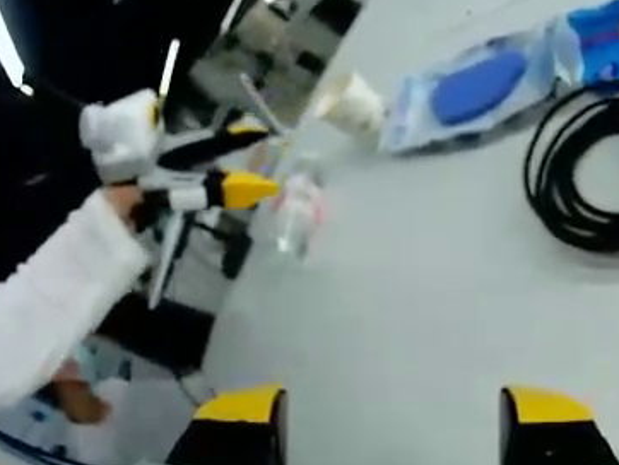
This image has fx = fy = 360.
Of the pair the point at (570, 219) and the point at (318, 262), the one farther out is the point at (318, 262).
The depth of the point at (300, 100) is 167.1 in.
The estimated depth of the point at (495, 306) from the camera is 7.6 in.
